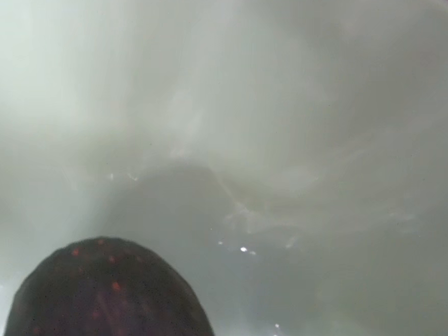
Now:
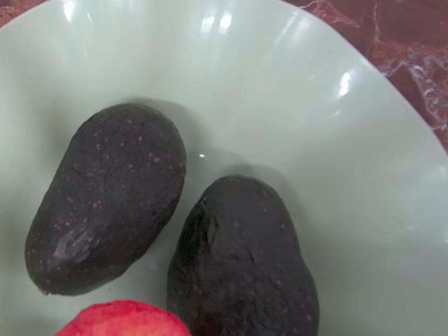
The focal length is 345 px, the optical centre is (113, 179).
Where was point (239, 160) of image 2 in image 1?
[266, 236]
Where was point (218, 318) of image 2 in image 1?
out of view
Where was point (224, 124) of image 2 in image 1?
[252, 188]
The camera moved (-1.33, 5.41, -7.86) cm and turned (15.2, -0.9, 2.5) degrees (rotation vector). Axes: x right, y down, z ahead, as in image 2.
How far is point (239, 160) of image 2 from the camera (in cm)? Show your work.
Same point in image 1: (266, 236)
Lens distortion: small
With the camera's turn undone = (266, 236) rotated by (-15.2, 0.9, -2.5) degrees = (290, 330)
Shift in y = 330 − 160 = 170 px
Pixels from centre = 330 − 179 = 151 px
Depth = (focal length × move down − pixels from centre × move ahead) ÷ shift = (345 × 5.41 − 151 × (-7.86)) ÷ 170 = (1866.45 − (-1186.86)) ÷ 170 = 3053.31 ÷ 170 = 18.0 cm
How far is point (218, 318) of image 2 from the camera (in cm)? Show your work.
Same point in image 1: out of view, so can't triangulate
Depth by eye ≈ 12.9 cm
